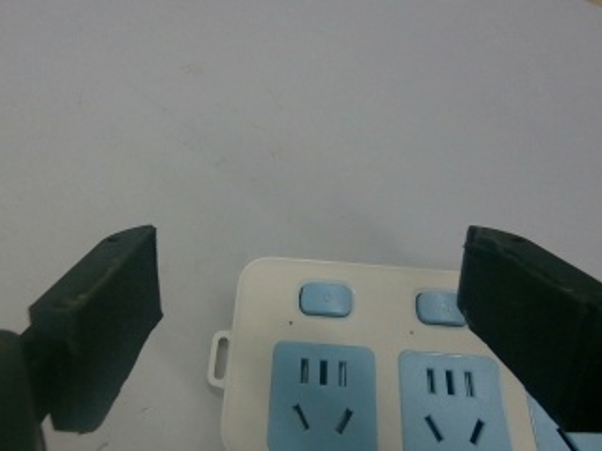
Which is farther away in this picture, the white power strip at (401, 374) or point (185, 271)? Point (185, 271)
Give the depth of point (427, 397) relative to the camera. ~0.135 m
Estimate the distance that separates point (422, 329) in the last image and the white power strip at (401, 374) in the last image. ~0.018 m
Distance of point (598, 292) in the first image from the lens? ~0.071 m
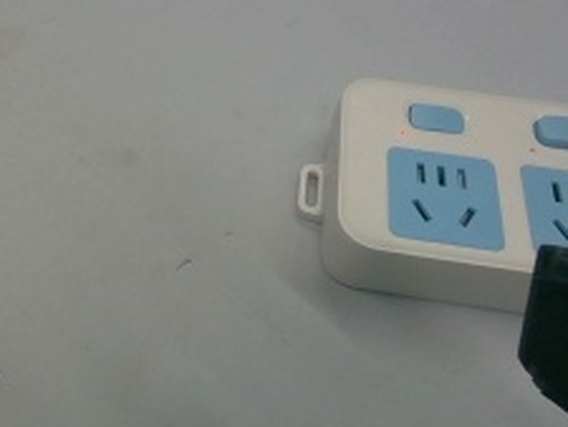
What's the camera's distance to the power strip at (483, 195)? ~0.179 m
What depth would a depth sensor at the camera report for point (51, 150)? ~0.202 m
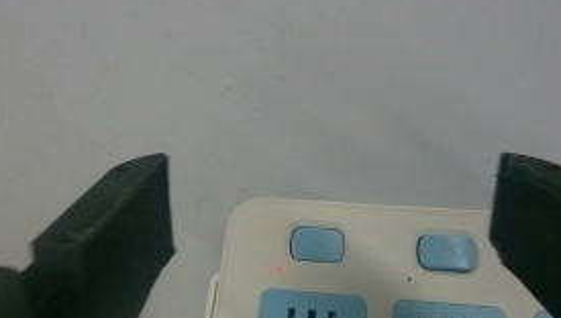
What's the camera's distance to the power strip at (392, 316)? ~0.136 m
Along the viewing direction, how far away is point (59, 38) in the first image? ~0.238 m
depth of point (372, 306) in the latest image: ~0.138 m
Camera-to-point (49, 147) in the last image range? ~0.211 m
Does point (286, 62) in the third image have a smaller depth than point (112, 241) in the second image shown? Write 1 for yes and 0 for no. 0
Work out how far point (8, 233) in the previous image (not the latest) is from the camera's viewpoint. ~0.180 m
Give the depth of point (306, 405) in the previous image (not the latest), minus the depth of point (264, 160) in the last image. -0.031 m
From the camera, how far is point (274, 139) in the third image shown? ~0.199 m
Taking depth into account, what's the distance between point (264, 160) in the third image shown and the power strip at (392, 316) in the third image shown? ~0.087 m
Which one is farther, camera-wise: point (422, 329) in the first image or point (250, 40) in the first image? Point (250, 40) in the first image
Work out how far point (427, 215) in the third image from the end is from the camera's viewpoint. ~0.201 m
